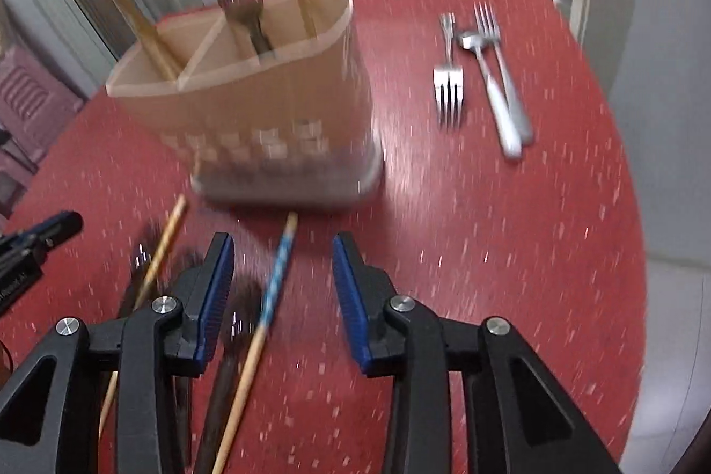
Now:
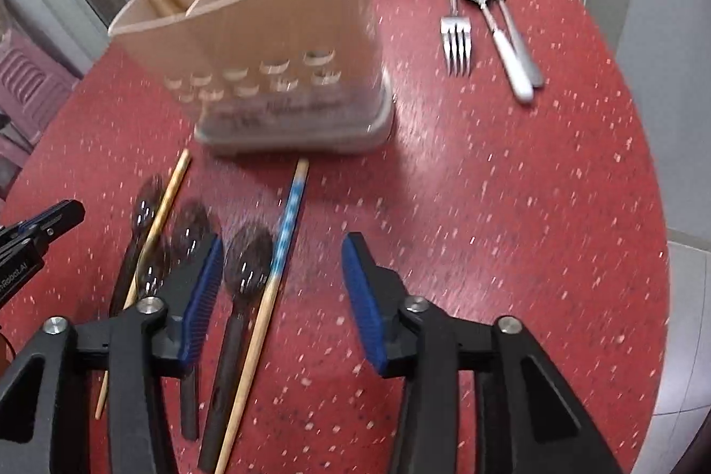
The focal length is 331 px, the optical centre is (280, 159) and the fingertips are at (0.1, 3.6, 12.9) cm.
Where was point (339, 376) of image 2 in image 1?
[319, 417]
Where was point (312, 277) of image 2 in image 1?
[297, 328]
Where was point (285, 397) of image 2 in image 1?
[270, 434]
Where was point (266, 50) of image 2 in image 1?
[258, 119]
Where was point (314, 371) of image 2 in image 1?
[297, 412]
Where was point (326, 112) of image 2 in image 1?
[315, 175]
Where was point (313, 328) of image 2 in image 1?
[297, 374]
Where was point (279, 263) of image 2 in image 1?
[267, 313]
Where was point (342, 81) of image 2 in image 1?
[331, 147]
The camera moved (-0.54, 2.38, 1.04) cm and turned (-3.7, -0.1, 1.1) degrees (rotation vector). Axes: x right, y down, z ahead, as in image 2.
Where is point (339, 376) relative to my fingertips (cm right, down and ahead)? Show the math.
Same point in image 1: (319, 417)
Lens distortion: too large to triangulate
Depth ≈ 14.3 cm
Right of the camera ≈ 3.1 cm
Down from the camera ≈ 11.2 cm
From the fingertips = (right, down, depth) - fingertips = (3.1, 11.2, 14.3) - (0.1, 3.6, 12.9) = (3.0, 7.6, 1.4) cm
Is that point where the fingertips would close? no
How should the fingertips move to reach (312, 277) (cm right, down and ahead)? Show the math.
Same point in image 1: (297, 328)
Lens distortion: too large to triangulate
Depth ≈ 18.2 cm
Right of the camera ≈ 1.8 cm
Down from the camera ≈ 6.8 cm
From the fingertips = (right, down, depth) - fingertips = (1.8, 6.8, 18.2) - (0.1, 3.6, 12.9) = (1.7, 3.2, 5.3) cm
Is that point where the fingertips would close? no
